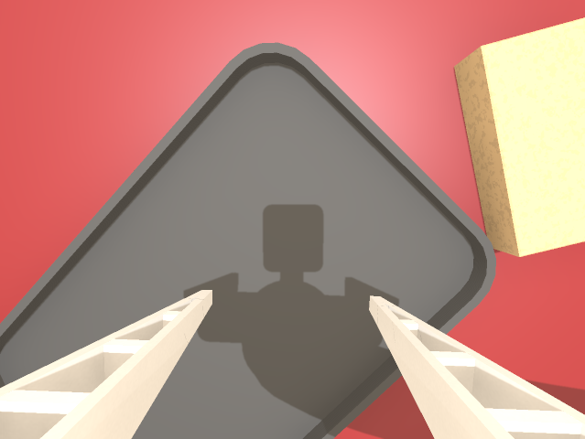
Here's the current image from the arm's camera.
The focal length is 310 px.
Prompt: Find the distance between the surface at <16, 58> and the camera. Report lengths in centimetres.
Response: 19.2 cm

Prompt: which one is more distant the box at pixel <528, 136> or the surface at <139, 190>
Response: The surface at <139, 190>

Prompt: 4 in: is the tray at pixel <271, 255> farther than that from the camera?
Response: Yes

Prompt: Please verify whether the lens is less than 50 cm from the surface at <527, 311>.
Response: Yes

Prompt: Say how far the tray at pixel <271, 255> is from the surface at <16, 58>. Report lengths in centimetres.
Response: 20.2 cm

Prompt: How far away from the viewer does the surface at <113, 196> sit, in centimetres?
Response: 18.3 cm

